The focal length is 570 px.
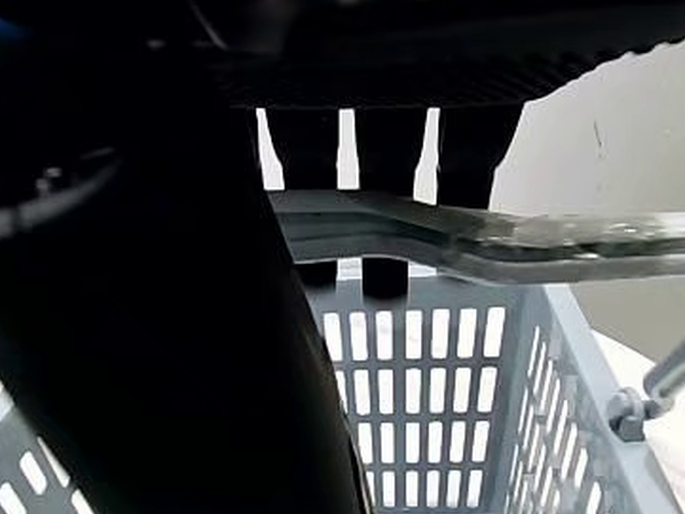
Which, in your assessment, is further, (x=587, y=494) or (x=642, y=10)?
(x=587, y=494)

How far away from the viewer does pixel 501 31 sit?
0.197 ft

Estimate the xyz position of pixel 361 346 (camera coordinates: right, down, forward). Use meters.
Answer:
(0.012, 0.055, 0.351)

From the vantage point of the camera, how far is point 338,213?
0.309 ft

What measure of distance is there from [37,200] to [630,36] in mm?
64

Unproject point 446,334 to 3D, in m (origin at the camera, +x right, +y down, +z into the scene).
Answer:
(0.061, 0.045, 0.331)

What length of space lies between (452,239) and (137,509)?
6.1cm

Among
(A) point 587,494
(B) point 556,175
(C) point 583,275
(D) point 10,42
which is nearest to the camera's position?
(D) point 10,42

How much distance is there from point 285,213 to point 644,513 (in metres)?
0.151

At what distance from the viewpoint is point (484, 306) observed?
0.315 meters

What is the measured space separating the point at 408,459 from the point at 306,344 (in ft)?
1.135

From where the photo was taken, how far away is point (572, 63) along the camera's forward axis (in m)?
0.068

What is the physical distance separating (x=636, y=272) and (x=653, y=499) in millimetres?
117

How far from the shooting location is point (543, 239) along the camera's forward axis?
0.093 m

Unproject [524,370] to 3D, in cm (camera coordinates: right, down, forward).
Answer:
(9.7, 6.1, 30.1)

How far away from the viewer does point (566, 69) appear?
0.070 m

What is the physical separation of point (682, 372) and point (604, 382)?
4.9cm

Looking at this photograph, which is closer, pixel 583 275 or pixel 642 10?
pixel 642 10

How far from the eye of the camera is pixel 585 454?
0.214 metres

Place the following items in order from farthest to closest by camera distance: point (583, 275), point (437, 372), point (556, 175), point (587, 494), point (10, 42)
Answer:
point (556, 175) → point (437, 372) → point (587, 494) → point (583, 275) → point (10, 42)

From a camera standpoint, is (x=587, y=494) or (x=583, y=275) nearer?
(x=583, y=275)

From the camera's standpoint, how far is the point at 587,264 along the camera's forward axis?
0.092 metres

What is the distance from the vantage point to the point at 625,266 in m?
0.091
